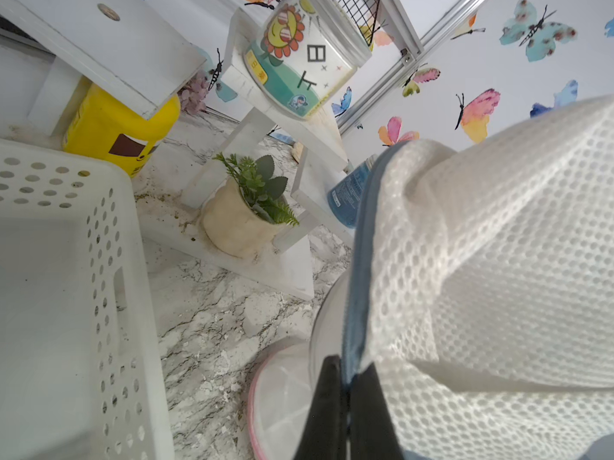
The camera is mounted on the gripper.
[request] Edge to edge, how wide is the jar at (x=309, y=50)? (in inches) Just the number.
[reply] 3.4
[request] Give the 3D distance separating the jar at (x=309, y=50) and the white perforated basket at (x=42, y=377). (in inches) Just the number.
[reply] 12.4
